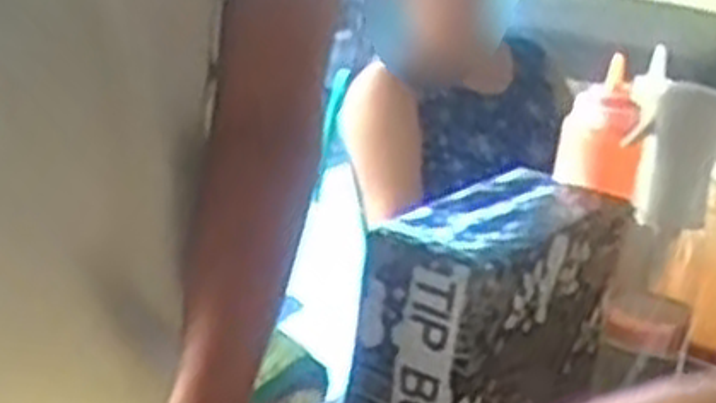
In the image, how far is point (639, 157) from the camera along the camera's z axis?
1.143 m

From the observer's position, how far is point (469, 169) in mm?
2283

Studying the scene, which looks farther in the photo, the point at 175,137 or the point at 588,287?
the point at 588,287

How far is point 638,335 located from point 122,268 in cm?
45.3

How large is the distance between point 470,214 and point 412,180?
49.70 inches

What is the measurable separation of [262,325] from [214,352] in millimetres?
67

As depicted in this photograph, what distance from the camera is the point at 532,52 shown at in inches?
102.93

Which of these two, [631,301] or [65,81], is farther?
[631,301]

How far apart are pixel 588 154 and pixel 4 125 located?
563mm

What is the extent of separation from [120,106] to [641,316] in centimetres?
47.7

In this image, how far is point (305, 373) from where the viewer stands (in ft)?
6.194

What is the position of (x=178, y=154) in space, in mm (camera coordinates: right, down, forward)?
(-140, -37, 980)

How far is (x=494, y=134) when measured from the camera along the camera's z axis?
257.8 cm

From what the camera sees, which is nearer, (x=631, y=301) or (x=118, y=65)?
(x=118, y=65)

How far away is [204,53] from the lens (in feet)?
3.246

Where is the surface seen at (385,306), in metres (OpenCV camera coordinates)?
(0.021, 0.081, 0.966)

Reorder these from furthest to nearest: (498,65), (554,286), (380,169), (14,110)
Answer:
1. (498,65)
2. (380,169)
3. (554,286)
4. (14,110)

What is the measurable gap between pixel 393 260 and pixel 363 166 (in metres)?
1.306

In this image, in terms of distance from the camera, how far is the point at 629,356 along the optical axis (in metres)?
1.133

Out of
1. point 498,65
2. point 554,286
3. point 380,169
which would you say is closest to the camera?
point 554,286

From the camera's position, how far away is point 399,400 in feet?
3.202

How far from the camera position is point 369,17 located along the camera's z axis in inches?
103.95

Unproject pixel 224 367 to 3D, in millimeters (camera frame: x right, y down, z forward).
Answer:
(-98, 122, 917)
